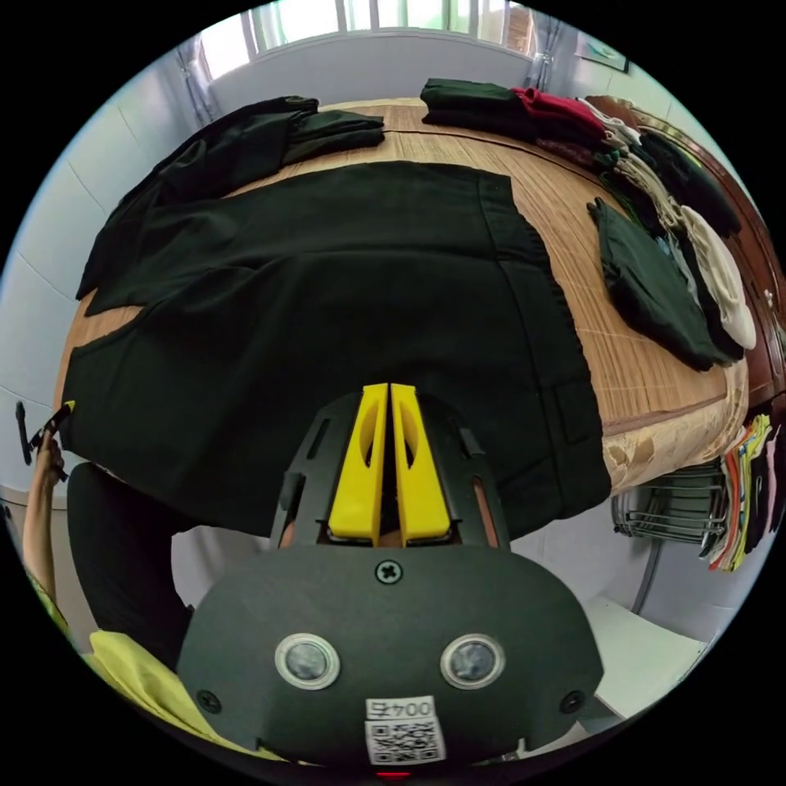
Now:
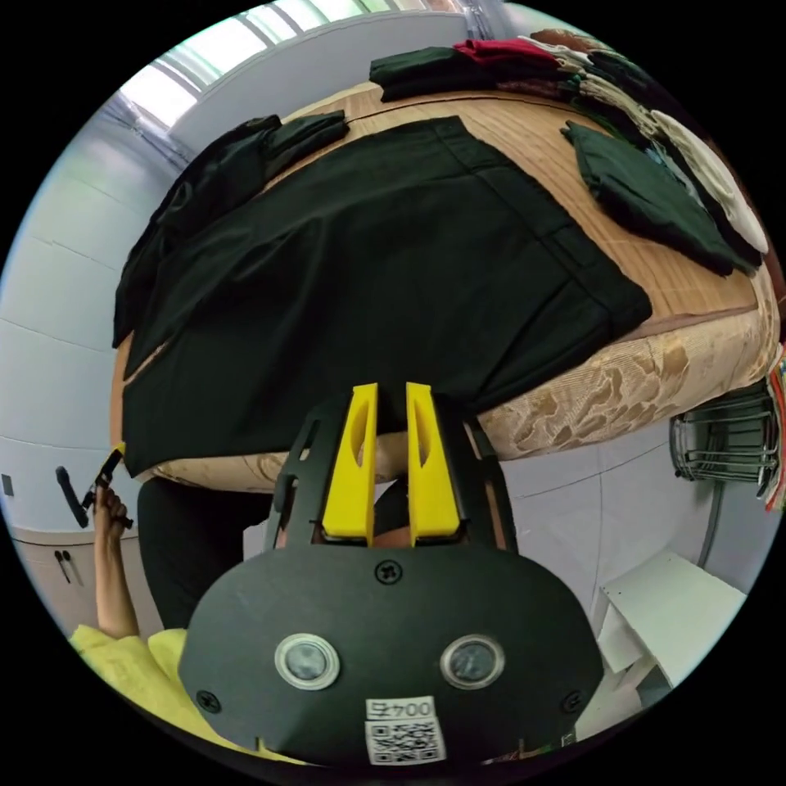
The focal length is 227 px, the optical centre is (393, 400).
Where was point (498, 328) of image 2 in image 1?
[505, 414]
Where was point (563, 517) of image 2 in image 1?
hidden
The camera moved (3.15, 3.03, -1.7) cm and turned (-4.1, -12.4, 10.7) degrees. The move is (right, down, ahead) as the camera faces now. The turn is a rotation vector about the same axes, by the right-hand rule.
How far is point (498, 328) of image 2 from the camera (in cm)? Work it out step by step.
In image 1: (505, 414)
Lens distortion: too large to triangulate
Estimated depth: about 13.5 cm
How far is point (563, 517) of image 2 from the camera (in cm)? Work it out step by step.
In image 1: hidden, so can't triangulate
Estimated depth: about 51.4 cm
